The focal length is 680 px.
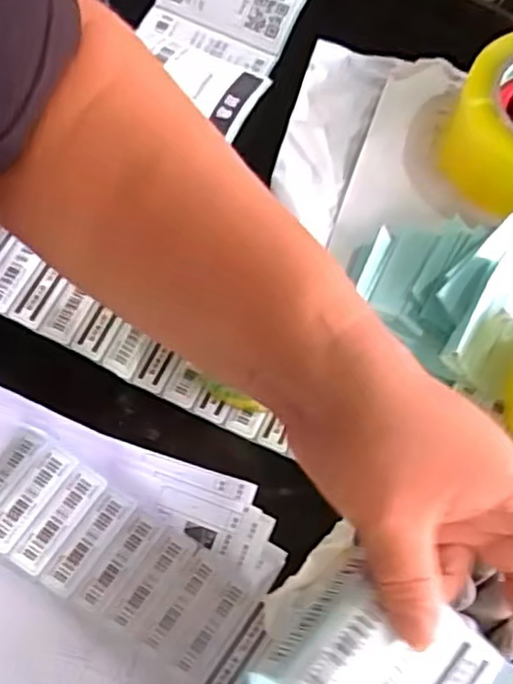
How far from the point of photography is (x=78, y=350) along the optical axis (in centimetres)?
43.6

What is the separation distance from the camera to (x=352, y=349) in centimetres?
25.7

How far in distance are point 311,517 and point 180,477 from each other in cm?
8.3

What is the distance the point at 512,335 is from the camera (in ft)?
1.45

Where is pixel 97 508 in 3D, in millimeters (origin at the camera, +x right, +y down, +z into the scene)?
(-94, 99, 386)

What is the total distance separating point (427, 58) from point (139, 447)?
0.35m

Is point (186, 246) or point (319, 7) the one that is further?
point (319, 7)

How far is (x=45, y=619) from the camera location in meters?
0.35

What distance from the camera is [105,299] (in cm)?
33.6

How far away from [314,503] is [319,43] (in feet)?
1.13

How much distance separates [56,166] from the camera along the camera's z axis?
0.997 feet

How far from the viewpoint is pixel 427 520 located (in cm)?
24.0

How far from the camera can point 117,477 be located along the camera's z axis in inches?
15.61

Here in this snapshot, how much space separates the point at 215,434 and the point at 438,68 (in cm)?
31.7

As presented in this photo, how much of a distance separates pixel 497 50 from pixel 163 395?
1.049 ft

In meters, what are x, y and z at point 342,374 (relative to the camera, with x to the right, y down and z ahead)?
(0.030, 0.014, 0.253)

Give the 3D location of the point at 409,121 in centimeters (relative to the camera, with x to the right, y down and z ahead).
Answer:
(10.4, -14.3, 54.6)

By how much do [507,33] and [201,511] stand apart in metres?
0.38

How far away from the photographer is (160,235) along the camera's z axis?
0.29 meters
